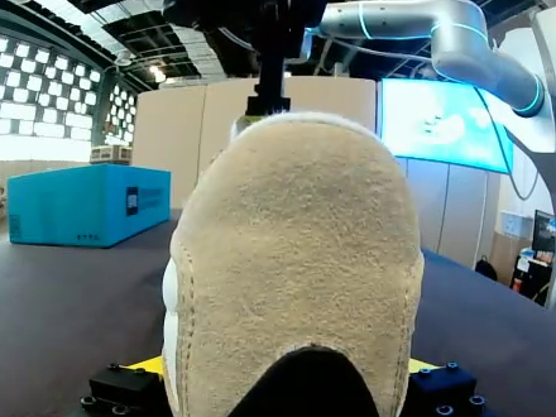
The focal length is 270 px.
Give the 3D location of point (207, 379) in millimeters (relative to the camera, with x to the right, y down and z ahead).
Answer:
(-19, 43, 56)

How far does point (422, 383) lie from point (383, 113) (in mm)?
2180

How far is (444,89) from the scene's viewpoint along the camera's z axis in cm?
159.4

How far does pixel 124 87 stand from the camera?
546.0 cm

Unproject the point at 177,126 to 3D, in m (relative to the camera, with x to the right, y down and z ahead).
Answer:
(-0.985, -0.836, 2.448)

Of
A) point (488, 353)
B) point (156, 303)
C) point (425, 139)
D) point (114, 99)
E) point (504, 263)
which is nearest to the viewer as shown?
point (488, 353)

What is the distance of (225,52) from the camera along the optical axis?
507.0 centimetres

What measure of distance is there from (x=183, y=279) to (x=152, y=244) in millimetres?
416

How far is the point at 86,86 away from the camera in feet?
14.803

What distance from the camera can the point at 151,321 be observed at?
0.181 metres

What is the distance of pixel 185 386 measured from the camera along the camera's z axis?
0.187 feet

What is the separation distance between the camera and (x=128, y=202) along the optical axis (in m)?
0.457

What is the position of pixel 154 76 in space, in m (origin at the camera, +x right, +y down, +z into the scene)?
(-2.959, -3.338, 5.481)

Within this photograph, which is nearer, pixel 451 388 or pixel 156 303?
pixel 451 388

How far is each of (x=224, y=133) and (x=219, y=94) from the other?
41.2cm

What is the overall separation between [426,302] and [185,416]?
27.4 cm

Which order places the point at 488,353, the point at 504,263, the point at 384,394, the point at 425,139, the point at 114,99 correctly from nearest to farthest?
the point at 384,394 < the point at 488,353 < the point at 425,139 < the point at 504,263 < the point at 114,99

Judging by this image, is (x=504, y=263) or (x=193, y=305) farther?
(x=504, y=263)

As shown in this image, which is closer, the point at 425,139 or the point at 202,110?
the point at 425,139

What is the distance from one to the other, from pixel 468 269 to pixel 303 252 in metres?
0.474

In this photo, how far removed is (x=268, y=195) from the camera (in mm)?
64

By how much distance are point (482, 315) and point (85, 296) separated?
16.35 inches

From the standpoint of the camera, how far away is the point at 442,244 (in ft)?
7.380
